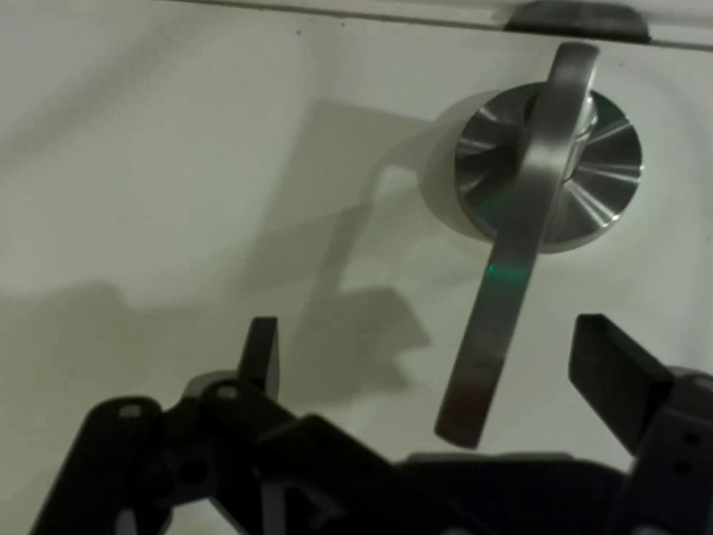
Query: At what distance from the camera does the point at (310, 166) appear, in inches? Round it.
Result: Roughly 10 in.
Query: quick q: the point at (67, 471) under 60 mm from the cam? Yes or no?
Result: No.
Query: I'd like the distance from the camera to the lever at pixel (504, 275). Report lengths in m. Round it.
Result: Close to 0.15 m.
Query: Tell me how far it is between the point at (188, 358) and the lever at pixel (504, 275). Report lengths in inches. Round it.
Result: It's about 6 in.
